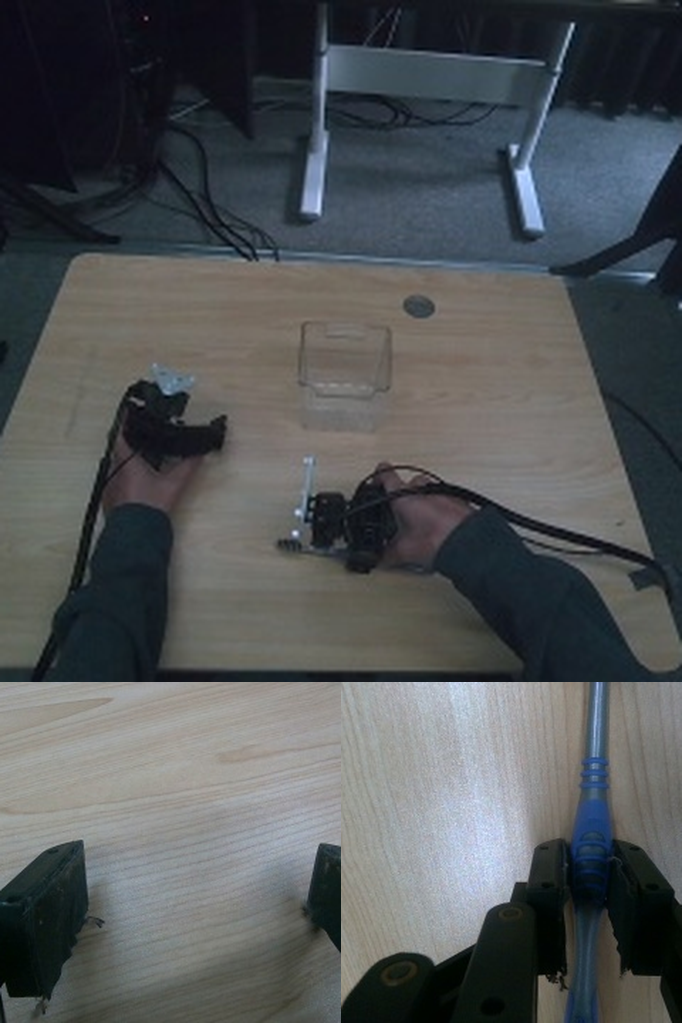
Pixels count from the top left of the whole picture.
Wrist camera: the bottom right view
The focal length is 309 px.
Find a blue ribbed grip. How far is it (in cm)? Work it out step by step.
Pixel: (593, 795)
Edges: (591, 758), (591, 903)
Apparent size = 903 − 758 = 145 px
Physical size ≈ 4.4 cm
Distance from the camera = focal length × physical size ÷ apparent size = 309 × 4.4 ÷ 145 = 9.4 cm
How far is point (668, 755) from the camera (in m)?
0.098
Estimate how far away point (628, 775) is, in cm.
10.0
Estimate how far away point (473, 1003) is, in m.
0.049
